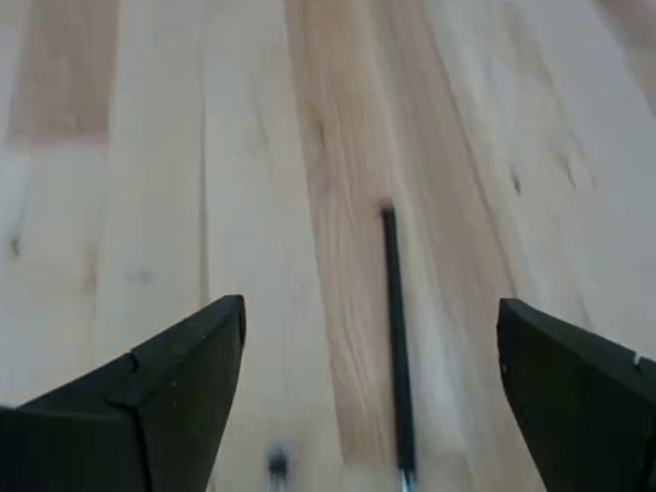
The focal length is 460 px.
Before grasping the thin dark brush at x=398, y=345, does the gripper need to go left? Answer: No.
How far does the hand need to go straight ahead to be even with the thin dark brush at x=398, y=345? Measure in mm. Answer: About 56mm along the axis.
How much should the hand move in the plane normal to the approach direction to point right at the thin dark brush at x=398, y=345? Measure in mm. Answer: It's 18mm to the right and 46mm down in the gripper's frame.
